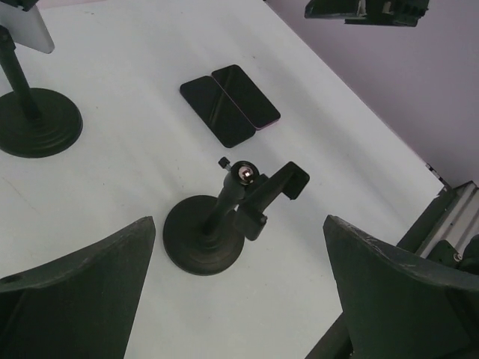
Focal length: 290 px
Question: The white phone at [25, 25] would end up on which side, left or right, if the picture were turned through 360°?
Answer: left

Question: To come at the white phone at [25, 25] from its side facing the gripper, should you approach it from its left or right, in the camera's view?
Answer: right

